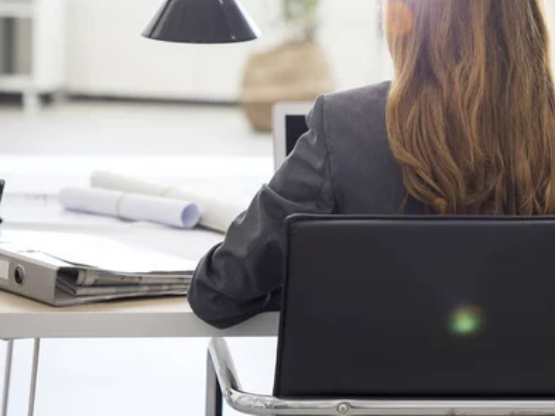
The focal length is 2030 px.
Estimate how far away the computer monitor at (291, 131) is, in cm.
317.6
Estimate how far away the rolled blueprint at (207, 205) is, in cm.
315.0
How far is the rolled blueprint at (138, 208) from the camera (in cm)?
314.4
